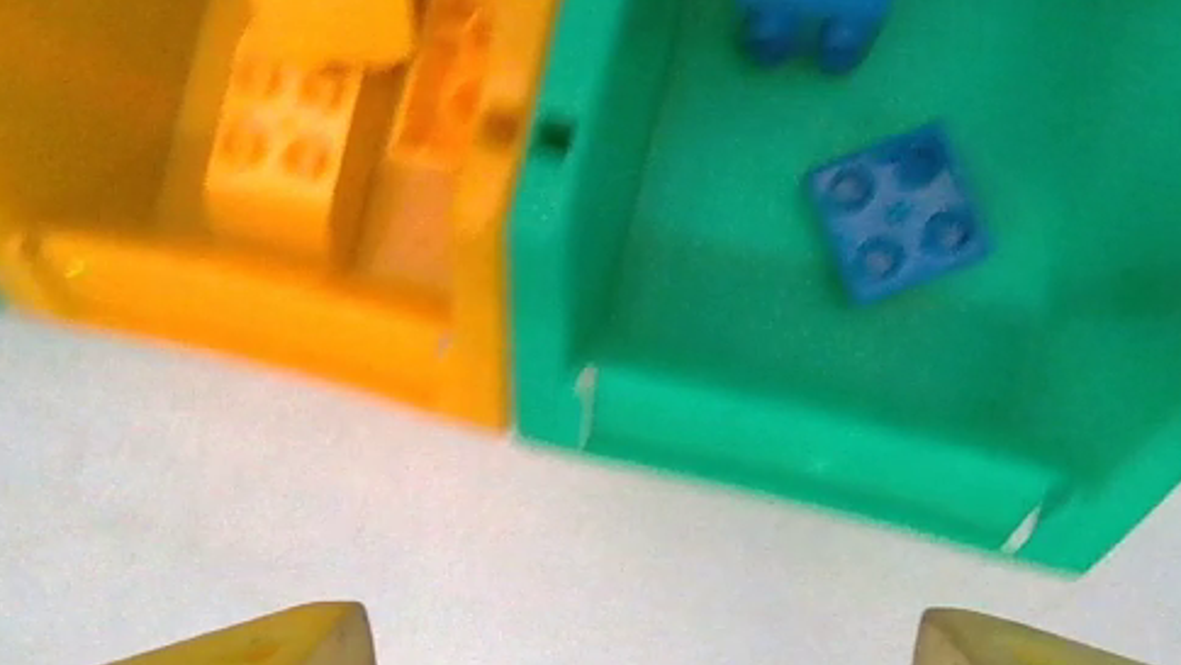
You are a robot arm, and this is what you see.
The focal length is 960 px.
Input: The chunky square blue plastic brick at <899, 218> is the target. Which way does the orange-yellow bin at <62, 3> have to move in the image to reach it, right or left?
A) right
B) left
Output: A
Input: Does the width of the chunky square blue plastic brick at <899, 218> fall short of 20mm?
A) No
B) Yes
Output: A
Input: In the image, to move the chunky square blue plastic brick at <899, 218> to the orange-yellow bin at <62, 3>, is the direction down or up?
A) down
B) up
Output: B
